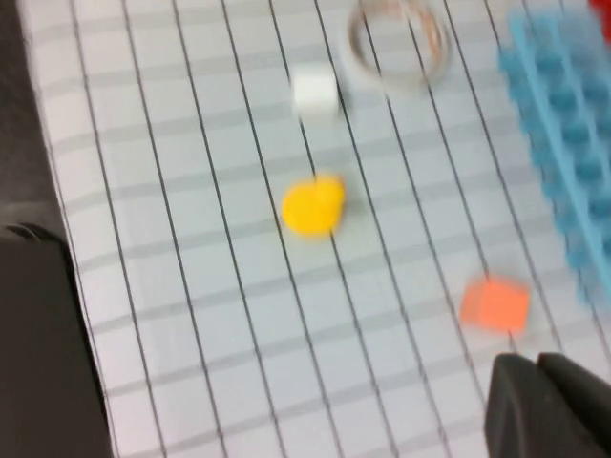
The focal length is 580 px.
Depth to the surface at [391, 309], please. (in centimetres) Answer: 45.4 cm.
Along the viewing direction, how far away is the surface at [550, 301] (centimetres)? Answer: 48.0 cm.
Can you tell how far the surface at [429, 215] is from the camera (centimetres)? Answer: 48.0 cm.
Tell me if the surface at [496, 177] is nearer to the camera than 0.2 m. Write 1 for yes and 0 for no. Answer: 0
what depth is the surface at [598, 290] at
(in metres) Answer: 0.490 m.
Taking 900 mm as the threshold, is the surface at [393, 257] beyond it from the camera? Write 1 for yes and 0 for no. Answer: 0
